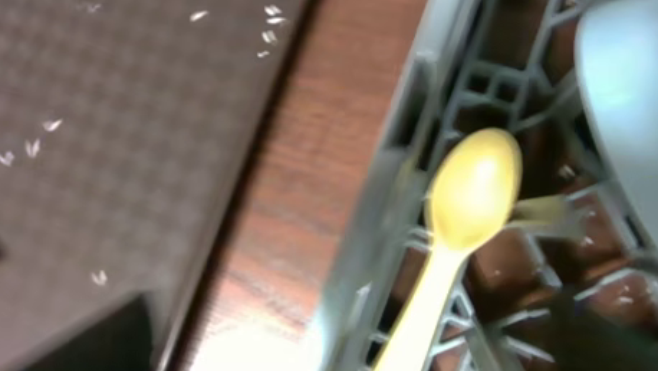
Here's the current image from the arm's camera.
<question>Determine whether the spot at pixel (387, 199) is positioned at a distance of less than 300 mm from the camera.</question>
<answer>Yep.</answer>
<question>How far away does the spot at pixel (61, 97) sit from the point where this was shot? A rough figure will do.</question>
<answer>Roughly 274 mm.</answer>
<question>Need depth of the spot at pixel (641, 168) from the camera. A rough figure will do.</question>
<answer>Around 115 mm.</answer>
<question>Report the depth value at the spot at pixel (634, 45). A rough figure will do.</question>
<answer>It's roughly 122 mm from the lens.</answer>
